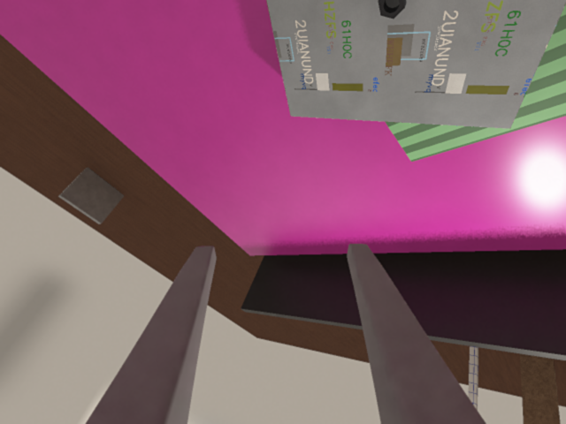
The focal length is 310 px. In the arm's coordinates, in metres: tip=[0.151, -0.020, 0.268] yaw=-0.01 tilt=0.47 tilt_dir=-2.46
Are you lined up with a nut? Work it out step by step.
Nut: pixel (391, 11)
Where the gripper would land: (382, 8)
Gap right in the picture ≈ 0.007 m
Gap up in the picture ≈ -0.003 m
Picture right, in the arm's axes = (cos(yaw), sin(yaw)) = (cos(-0.01), sin(-0.01)) = (1.000, -0.010)
Picture up, in the arm's axes = (-sin(yaw), cos(yaw)) = (0.010, 1.000)
Move = gap right × picture right + gap up × picture up = 0.007 × (1.000, -0.010) + (-0.003) × (0.010, 1.000) = (0.007, -0.003) m
New position = tip + move = (0.151, -0.020) + (0.007, -0.003) = (0.158, -0.023) m
Length of the move = √(0.007² + (-0.003)²) = 0.008 m
Lined up (within 0.02 m)? 0.008 < 0.02, so yes
